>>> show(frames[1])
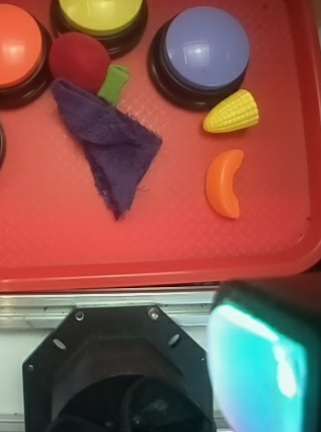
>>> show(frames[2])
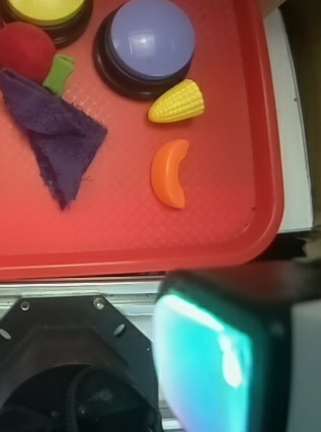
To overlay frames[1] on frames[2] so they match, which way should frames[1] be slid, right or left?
Left

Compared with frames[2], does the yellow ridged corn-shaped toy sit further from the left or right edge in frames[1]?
Left

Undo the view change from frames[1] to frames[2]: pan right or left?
Left

